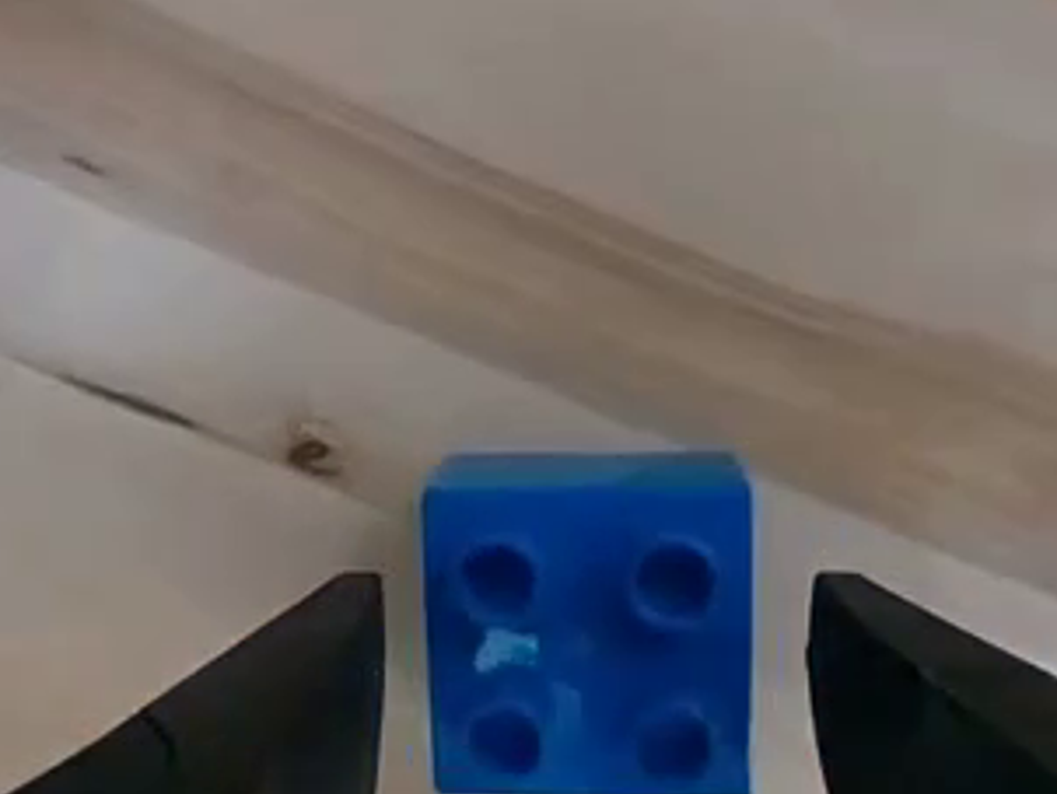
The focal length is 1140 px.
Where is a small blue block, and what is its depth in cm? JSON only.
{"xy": [586, 547], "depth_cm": 10.4}
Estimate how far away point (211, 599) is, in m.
0.135
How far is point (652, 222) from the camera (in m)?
0.123
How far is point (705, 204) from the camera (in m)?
0.122
